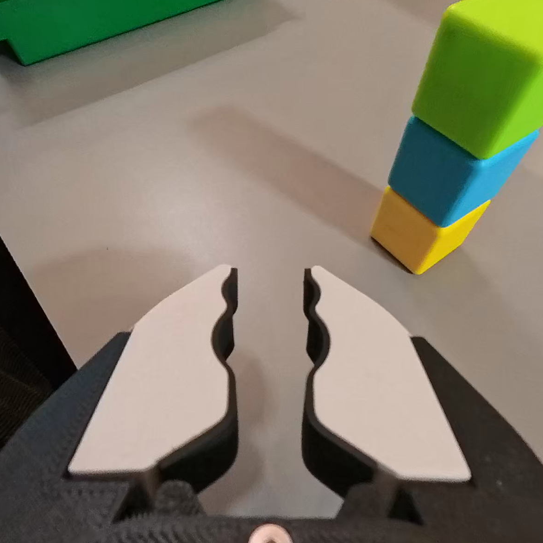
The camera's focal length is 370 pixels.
range to the point at 402,542 (cm): 5
the point at 94,226 camera depth (cm): 25
3D dist the point at 162,464 to the point at 78,28 (cm): 41
estimated 3D distance, the point at 402,542 to the point at 94,226 (cm): 25
estimated depth of the point at 249,102 (cm): 32
spatial distance the point at 141,332 to the point at 458,124 (cm): 14
the point at 78,28 depth (from camera) (cm): 35
